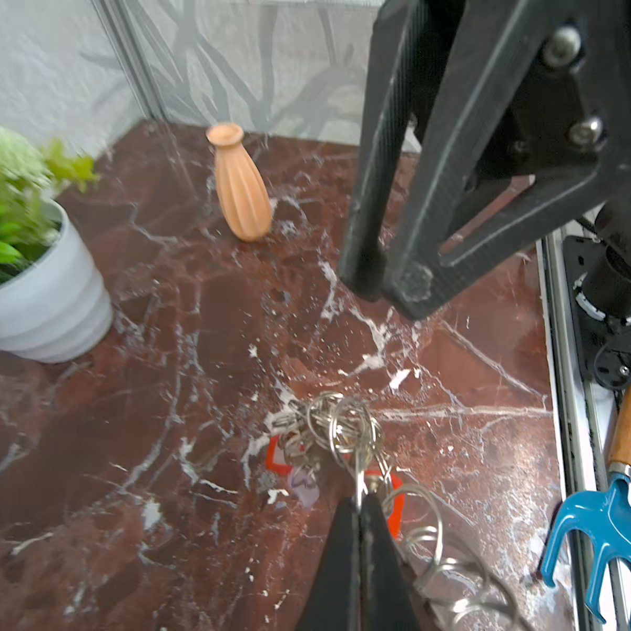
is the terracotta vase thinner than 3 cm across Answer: No.
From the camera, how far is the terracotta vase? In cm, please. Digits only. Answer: 41.4
